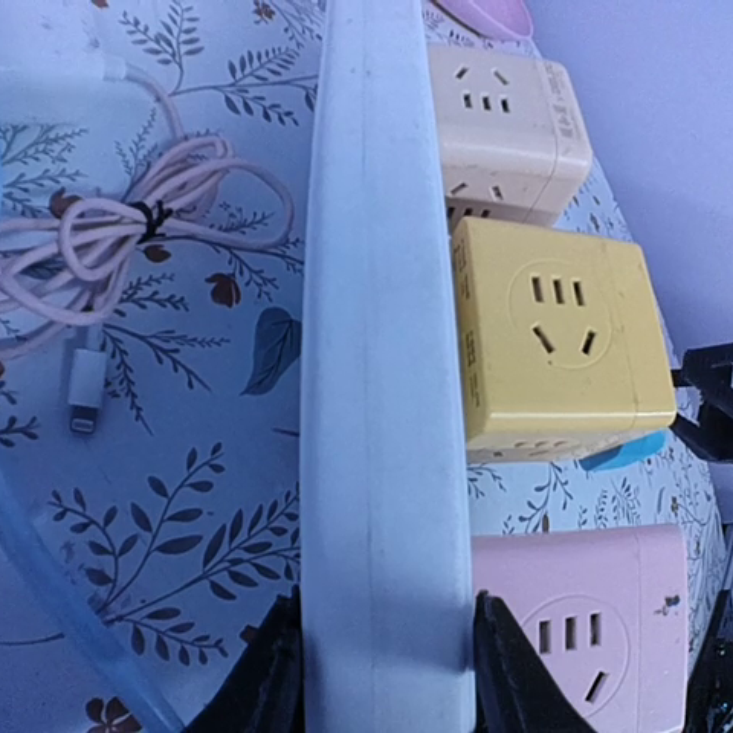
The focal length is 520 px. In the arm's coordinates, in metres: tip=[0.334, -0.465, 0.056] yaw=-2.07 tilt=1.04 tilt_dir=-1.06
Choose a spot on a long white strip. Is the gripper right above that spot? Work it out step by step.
Long white strip: pixel (385, 507)
Spot straight below the gripper: (391, 622)
Offset right in the picture ≈ -0.014 m
Offset up in the picture ≈ 0.021 m
Picture right, in the arm's axes = (cos(yaw), sin(yaw)) = (cos(-2.07), sin(-2.07)) = (-0.479, -0.878)
Picture up, in the arm's axes = (-sin(yaw), cos(yaw)) = (0.878, -0.479)
Move = offset right × picture right + offset up × picture up = -0.014 × (-0.479, -0.878) + 0.021 × (0.878, -0.479) = (0.025, 0.002) m
Goal = tip + move = (0.334, -0.465) + (0.025, 0.002) = (0.359, -0.463) m
Length of the move = √(0.025² + 0.002²) = 0.025 m
Lined up (within 0.02 m)? 0.025 ≥ 0.02, so no
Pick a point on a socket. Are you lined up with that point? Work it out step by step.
Socket: pixel (513, 148)
Spot straight below the gripper: (391, 622)
Offset right in the picture ≈ 0.032 m
Offset up in the picture ≈ 0.126 m
Picture right, in the arm's axes = (cos(yaw), sin(yaw)) = (cos(-2.07), sin(-2.07)) = (-0.479, -0.878)
Picture up, in the arm's axes = (-sin(yaw), cos(yaw)) = (0.878, -0.479)
Move = offset right × picture right + offset up × picture up = 0.032 × (-0.479, -0.878) + 0.126 × (0.878, -0.479) = (0.095, -0.088) m
Goal = tip + move = (0.334, -0.465) + (0.095, -0.088) = (0.429, -0.553) m
Length of the move = √(0.095² + (-0.088)²) = 0.129 m
Lined up (within 0.02 m)? 0.129 ≥ 0.02, so no
